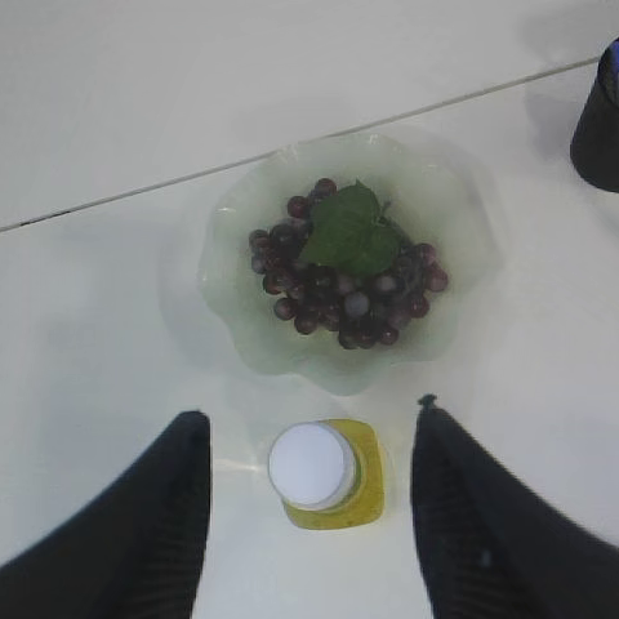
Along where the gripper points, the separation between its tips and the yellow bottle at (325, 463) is 15.0 centimeters.
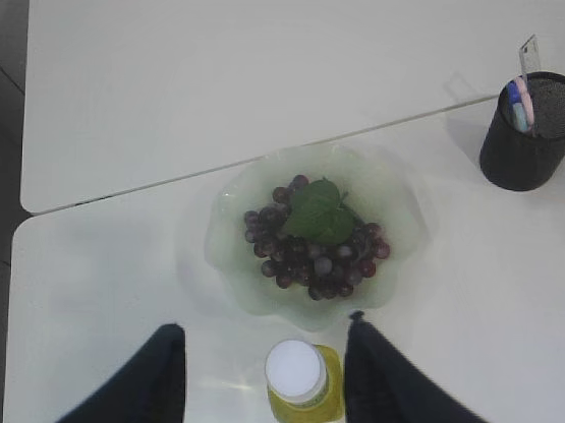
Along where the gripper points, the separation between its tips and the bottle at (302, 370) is 17.6 centimeters.
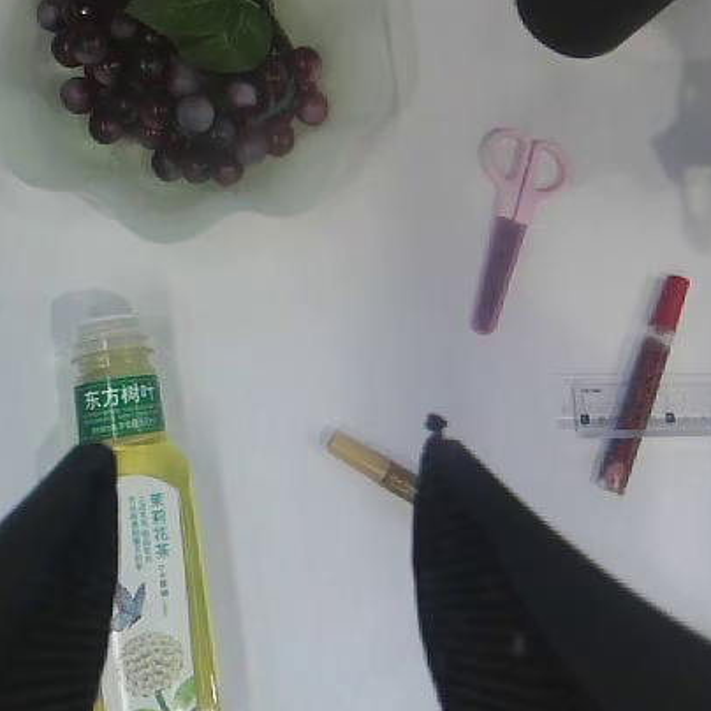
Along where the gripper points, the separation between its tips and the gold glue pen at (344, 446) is 29.3 centimeters.
